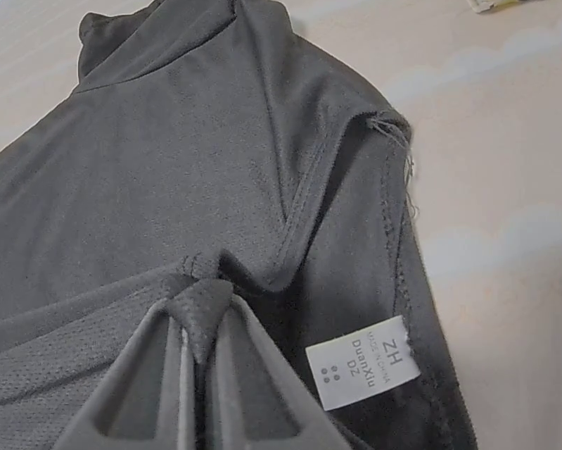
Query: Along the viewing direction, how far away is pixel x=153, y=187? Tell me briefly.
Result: Looks like 7.2 inches.
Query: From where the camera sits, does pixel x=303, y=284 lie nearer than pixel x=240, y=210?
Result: Yep
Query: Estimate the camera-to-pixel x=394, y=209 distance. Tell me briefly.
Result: Depth: 5.4 inches.
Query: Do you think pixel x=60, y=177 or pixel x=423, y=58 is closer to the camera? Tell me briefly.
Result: Pixel x=423, y=58 sits closer.
